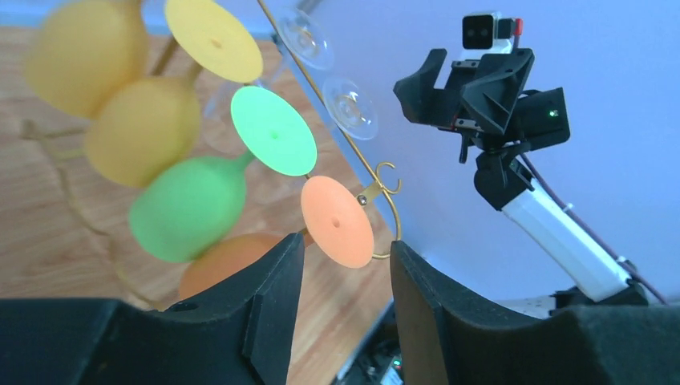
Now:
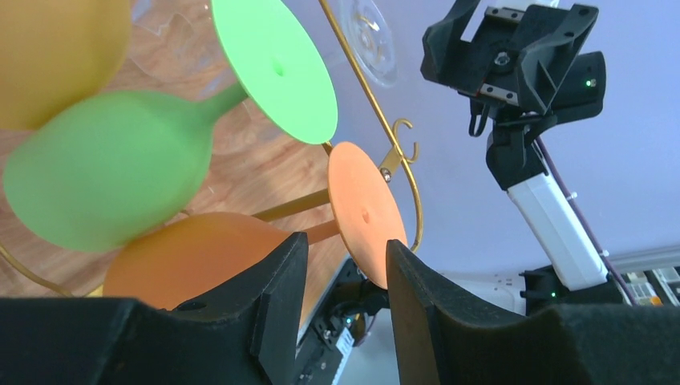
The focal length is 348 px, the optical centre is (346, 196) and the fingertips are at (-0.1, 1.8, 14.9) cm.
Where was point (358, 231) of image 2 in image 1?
[328, 232]
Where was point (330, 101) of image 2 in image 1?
[311, 150]
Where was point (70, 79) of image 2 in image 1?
[165, 154]
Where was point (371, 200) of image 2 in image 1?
[339, 211]
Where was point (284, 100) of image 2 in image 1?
[273, 151]
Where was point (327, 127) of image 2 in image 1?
[307, 166]
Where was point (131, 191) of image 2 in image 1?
[195, 215]
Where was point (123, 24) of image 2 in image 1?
[195, 120]
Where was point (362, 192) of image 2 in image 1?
[330, 205]
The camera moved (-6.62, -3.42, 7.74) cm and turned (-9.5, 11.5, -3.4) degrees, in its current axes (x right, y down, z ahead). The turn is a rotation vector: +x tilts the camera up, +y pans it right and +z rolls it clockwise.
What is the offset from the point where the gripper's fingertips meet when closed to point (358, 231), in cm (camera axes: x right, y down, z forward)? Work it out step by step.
Same point in image 1: (328, 232)
Lens distortion: small
Without the rotation = (328, 232) rotated by (9.5, -11.5, 3.4) degrees = (256, 171)
Parallax in x = 256 - 358 = -102 px
Pixels from centre = 256 - 346 = -90 px
Depth = (focal length × move right - pixels from centre × move ahead) / parallax = (348 × (-6.62) - (-90) × 7.74) / (-102) = (-2303.76 - (-696.6)) / (-102) = -1607.16 / (-102) = 15.8 cm
Right of the camera = (x - centre x) × depth / focal length = (358 - 346) × 15.8 / 348 = 0.5 cm
Down from the camera = (y - centre y) × depth / focal length = (231 - 196) × 15.8 / 348 = 1.6 cm
From the fingertips = (right, down, depth) - fingertips = (0.5, 1.6, 15.8) - (-0.1, 1.8, 14.9) = (0.6, -0.2, 0.9) cm
Would the fingertips close on that exact spot? maybe
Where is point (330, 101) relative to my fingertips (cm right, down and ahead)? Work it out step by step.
Same point in image 1: (311, 150)
Lens distortion: small
Without the rotation = (311, 150) rotated by (9.5, -11.5, 3.4) degrees = (240, 82)
Parallax in x = 240 - 330 = -90 px
Pixels from centre = 240 - 346 = -106 px
Depth = (focal length × move right - pixels from centre × move ahead) / parallax = (348 × (-6.62) - (-106) × 7.74) / (-90) = (-2303.76 - (-820.44)) / (-90) = -1483.32 / (-90) = 16.5 cm
Right of the camera = (x - centre x) × depth / focal length = (330 - 346) × 16.5 / 348 = -0.8 cm
Down from the camera = (y - centre y) × depth / focal length = (101 - 196) × 16.5 / 348 = -4.5 cm
From the fingertips = (right, down, depth) - fingertips = (-0.8, -4.5, 16.5) - (-0.1, 1.8, 14.9) = (-0.7, -6.3, 1.6) cm
Would the fingertips close on that exact spot? no
